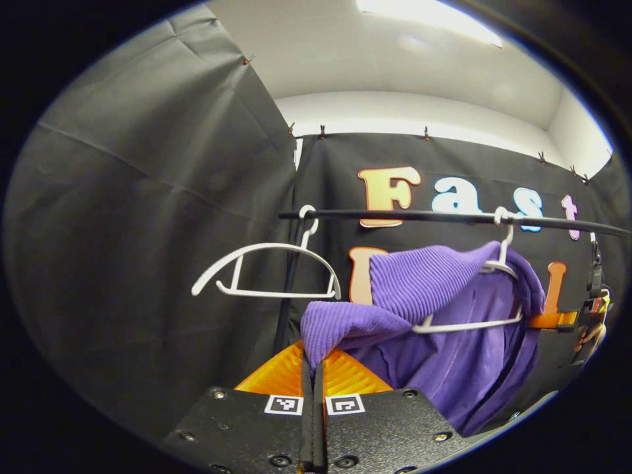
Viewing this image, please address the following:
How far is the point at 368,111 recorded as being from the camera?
60.53 inches

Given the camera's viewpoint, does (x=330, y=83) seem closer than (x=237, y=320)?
No

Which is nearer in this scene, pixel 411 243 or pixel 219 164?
pixel 219 164

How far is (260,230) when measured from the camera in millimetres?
755

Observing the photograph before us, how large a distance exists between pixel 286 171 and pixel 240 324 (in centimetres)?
78.4

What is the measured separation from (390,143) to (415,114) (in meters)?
1.041

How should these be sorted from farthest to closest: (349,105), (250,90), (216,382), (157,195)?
(349,105)
(250,90)
(216,382)
(157,195)

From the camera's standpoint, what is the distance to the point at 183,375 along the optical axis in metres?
0.334

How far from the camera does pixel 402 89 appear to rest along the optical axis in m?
1.542

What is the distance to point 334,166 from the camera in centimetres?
102.9

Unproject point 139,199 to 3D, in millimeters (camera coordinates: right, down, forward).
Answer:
(-329, -82, 283)

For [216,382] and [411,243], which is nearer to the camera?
[216,382]

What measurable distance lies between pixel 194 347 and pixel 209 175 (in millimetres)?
510

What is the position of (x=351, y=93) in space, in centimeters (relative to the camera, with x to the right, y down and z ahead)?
(34.8, -162.7, 160.9)

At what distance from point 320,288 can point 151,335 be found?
73.5cm

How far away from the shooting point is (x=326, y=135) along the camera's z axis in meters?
1.114

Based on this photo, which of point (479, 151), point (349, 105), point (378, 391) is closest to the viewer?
point (378, 391)

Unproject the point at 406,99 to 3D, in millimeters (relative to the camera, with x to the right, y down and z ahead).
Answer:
(898, -1566, 1519)

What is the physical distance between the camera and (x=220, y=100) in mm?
441

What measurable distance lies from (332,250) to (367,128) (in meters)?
0.845

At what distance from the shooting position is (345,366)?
0.304 ft

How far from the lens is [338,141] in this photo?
1.078 metres

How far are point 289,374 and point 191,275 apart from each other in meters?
0.448
